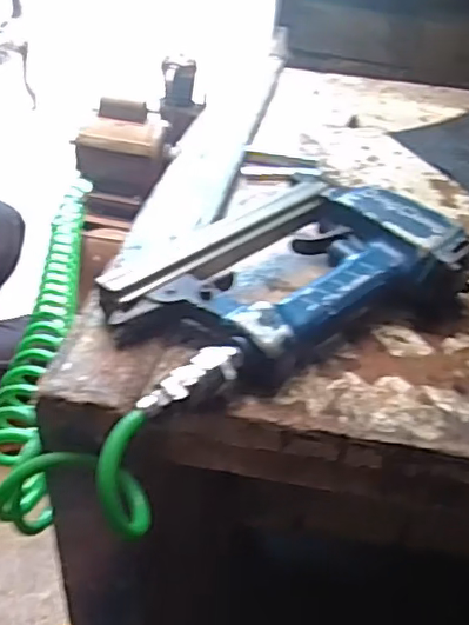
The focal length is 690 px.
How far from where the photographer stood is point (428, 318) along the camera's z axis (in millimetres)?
412

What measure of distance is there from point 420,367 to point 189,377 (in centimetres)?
13.7

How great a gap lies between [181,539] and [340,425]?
2.329 feet

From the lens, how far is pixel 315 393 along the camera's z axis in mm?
358

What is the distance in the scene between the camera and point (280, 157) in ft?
1.945

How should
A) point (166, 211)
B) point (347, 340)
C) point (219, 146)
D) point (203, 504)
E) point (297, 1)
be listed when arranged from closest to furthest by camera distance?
point (347, 340) < point (166, 211) < point (219, 146) < point (297, 1) < point (203, 504)

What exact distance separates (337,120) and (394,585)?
74.7cm

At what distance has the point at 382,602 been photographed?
3.472 feet

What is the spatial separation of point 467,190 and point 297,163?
14.5cm

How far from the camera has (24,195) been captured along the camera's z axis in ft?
7.103

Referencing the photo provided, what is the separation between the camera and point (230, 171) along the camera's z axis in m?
0.562

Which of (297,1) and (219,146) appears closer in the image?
(219,146)

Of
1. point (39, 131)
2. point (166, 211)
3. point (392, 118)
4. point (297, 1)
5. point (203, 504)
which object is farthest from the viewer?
point (39, 131)

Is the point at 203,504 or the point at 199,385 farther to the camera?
the point at 203,504

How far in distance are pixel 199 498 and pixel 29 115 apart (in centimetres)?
178.6

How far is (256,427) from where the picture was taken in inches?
13.63

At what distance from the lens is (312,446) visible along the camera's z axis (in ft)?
1.140

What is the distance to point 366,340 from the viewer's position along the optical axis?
0.399 m

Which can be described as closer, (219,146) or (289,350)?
(289,350)

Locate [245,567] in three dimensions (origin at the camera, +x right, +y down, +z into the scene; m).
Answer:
(0.016, 0.385, 1.023)

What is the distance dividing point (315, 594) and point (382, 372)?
78.6 cm

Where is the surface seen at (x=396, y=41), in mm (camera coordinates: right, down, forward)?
(207, -345, 879)

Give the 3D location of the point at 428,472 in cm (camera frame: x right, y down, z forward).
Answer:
(9.7, 8.0, 33.8)
